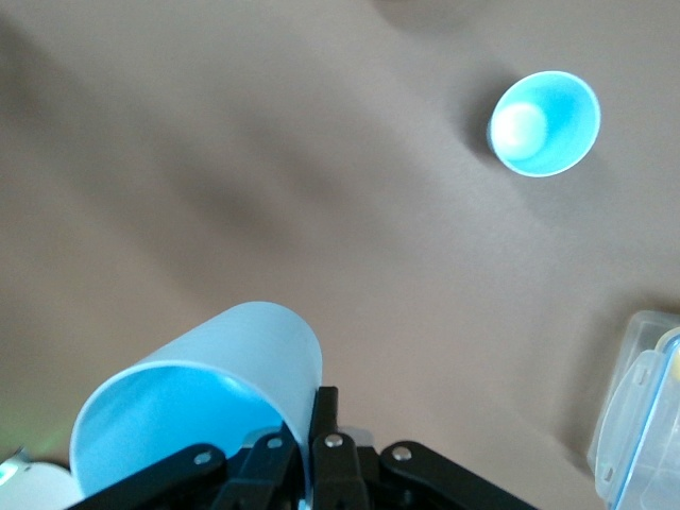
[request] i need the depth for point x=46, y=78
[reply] ~44.9 cm
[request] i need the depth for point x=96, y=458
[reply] ~13.8 cm
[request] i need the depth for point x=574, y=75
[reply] ~33.5 cm
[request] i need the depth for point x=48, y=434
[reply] ~57.1 cm
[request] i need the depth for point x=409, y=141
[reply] ~40.7 cm
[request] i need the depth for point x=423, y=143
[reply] ~40.6 cm
